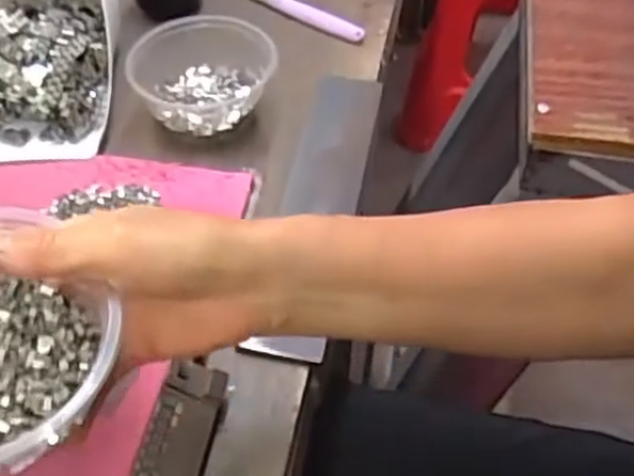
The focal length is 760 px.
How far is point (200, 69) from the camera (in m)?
0.548
